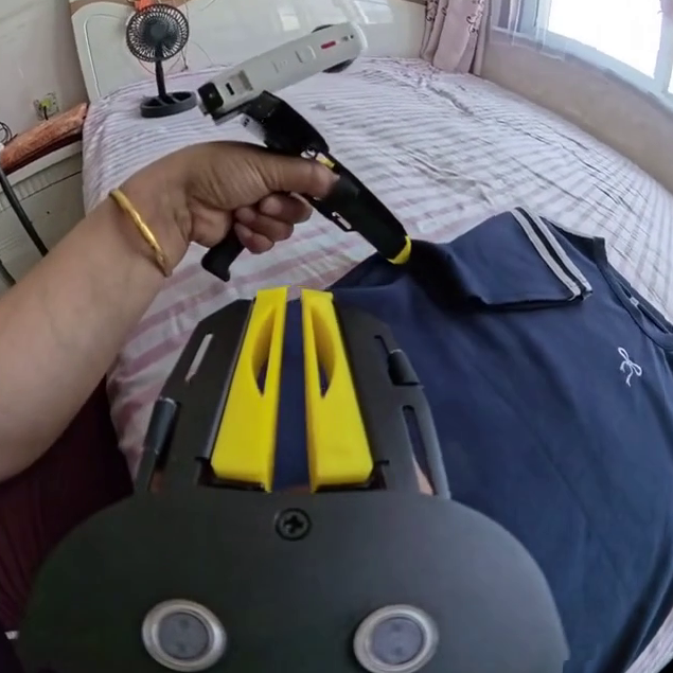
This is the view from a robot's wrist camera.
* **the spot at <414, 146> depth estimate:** 65.5 centimeters
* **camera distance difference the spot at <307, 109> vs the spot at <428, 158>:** 11.9 centimeters
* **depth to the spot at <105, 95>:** 84.6 centimeters
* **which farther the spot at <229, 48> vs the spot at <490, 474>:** the spot at <229, 48>
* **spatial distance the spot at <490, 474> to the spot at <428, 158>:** 67.0 centimeters
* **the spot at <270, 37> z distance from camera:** 112.7 centimeters
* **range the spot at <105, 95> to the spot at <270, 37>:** 101.0 centimeters
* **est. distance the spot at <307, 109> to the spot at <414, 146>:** 36.8 centimeters
